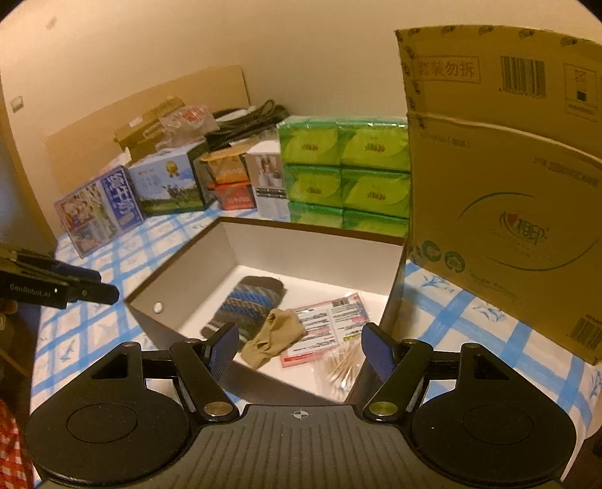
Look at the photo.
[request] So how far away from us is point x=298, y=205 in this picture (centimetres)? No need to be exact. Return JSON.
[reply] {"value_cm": 59}
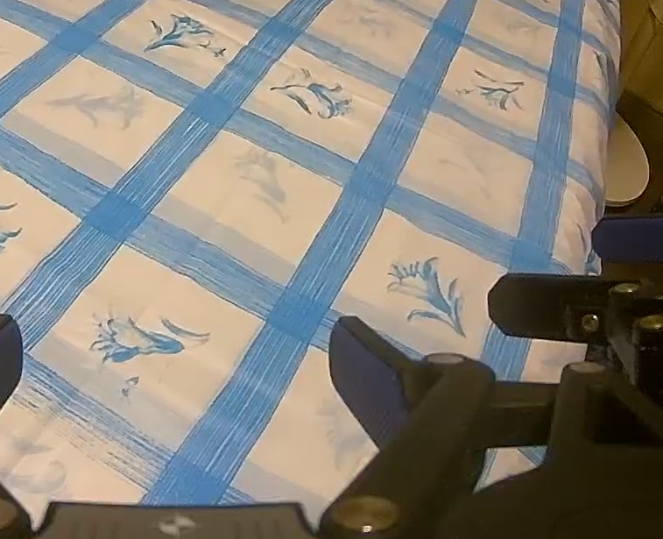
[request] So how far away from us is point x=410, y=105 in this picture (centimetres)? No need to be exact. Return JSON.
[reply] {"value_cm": 48}
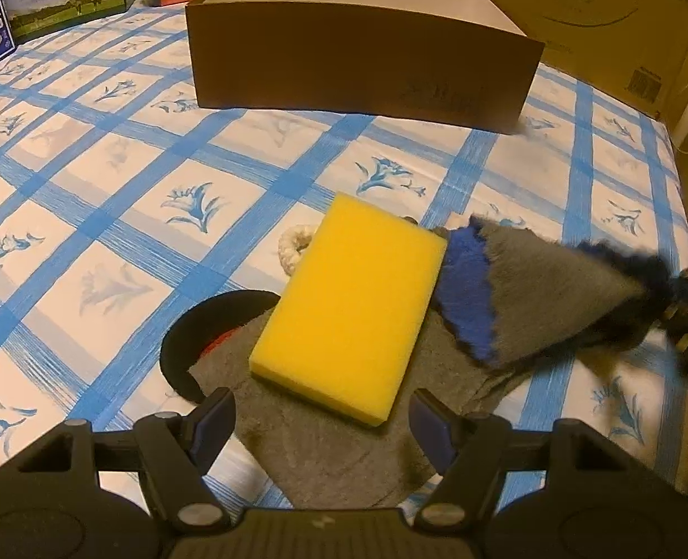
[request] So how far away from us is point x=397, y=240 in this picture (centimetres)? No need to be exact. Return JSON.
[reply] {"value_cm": 22}
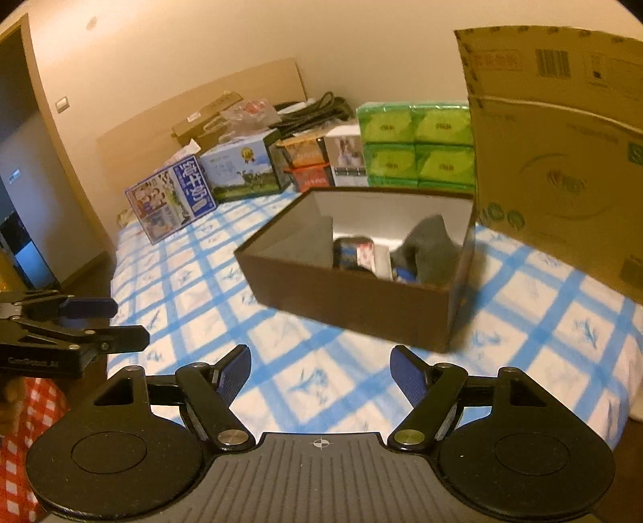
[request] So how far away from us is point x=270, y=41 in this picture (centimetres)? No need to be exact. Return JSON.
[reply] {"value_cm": 147}
